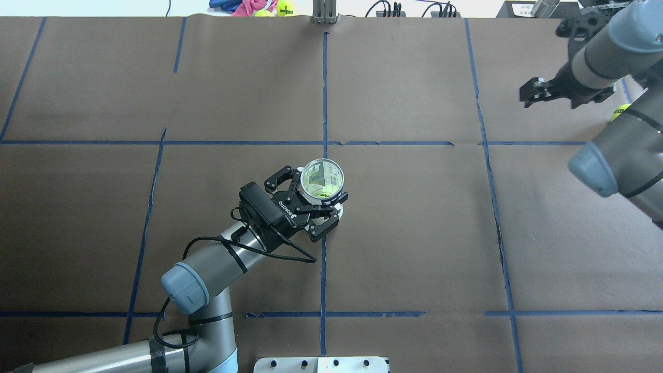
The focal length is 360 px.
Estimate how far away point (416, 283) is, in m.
0.784
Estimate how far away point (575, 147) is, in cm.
89.7
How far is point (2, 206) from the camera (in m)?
0.826
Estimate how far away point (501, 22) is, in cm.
103.8
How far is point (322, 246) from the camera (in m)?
0.803
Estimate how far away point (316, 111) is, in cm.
93.1
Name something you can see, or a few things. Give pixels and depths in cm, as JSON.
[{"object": "steel cup", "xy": [542, 9], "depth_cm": 107.9}]
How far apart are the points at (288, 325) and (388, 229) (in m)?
0.296
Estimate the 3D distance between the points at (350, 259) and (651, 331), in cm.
64.3
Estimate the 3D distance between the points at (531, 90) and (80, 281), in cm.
98.9
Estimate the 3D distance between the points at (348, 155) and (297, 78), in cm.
26.4
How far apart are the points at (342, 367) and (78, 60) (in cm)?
102.1
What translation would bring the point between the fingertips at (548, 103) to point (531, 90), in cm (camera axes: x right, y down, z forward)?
-8.3, -0.6, -8.6
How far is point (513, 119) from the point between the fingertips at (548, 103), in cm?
17.1
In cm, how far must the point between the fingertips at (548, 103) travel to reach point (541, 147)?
17.2
